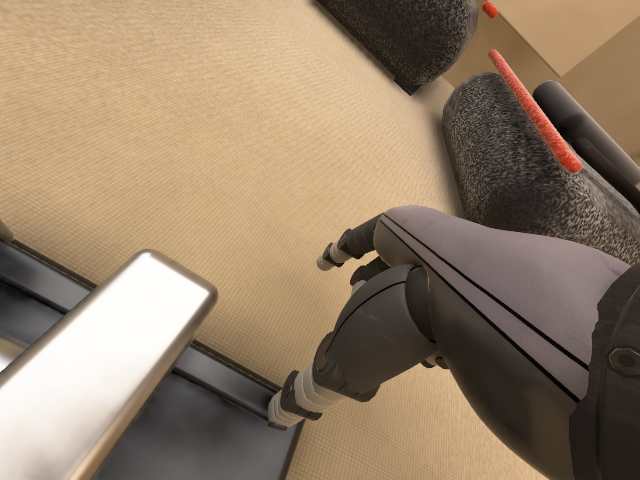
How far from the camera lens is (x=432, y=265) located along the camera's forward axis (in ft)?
0.230

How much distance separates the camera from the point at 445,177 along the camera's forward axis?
1.643ft

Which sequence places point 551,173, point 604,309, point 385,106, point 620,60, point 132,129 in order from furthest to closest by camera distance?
point 620,60 > point 385,106 > point 551,173 > point 132,129 > point 604,309

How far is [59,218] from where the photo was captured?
0.164 metres

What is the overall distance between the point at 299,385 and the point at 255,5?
59.3cm

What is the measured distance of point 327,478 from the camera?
16.9 cm

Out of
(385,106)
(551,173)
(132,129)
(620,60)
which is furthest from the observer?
(620,60)

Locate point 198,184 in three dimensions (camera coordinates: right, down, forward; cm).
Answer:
(-10.9, -5.0, 22.5)

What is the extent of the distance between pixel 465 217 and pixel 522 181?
0.105 meters

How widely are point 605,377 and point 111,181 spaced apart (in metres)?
0.258

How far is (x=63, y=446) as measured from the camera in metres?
0.049

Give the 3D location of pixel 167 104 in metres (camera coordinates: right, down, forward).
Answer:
(-0.151, -0.134, 0.249)

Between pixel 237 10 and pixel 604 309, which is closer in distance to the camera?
pixel 604 309

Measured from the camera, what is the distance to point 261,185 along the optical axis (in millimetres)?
260

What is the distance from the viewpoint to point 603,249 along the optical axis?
0.366 metres

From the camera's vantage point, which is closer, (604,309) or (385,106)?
(604,309)

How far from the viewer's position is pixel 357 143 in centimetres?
39.4

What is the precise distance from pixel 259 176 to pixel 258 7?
394 mm

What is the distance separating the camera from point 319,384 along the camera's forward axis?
0.093 metres

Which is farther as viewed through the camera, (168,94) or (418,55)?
(418,55)

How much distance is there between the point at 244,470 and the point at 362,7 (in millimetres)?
759

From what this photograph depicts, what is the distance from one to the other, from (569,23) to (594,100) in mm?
808

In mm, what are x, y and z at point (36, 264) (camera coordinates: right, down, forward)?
(-133, 12, 118)
